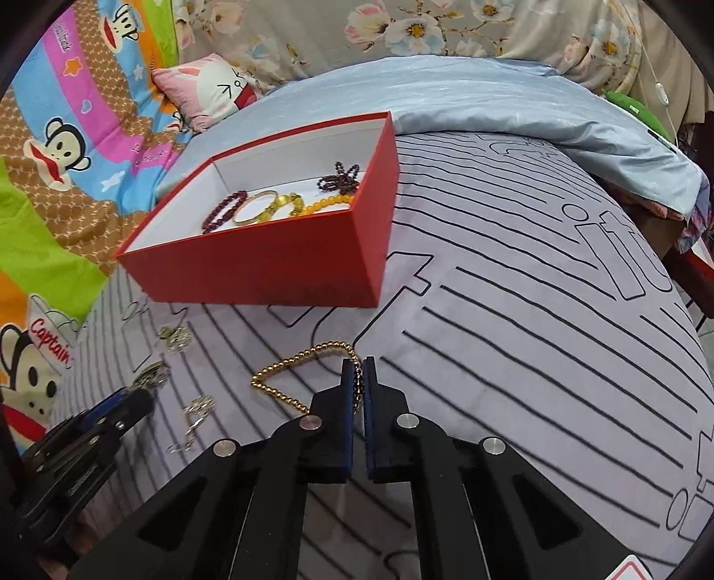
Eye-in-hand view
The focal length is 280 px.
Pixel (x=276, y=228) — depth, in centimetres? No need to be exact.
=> 12 centimetres.
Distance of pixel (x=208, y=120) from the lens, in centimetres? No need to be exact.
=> 69 centimetres.
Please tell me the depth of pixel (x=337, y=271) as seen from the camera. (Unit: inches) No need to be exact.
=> 6 inches.
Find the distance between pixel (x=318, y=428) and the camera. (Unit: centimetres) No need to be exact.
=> 8 centimetres.
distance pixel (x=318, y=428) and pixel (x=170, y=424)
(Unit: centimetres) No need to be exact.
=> 14 centimetres.
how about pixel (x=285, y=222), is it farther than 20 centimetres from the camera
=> No.
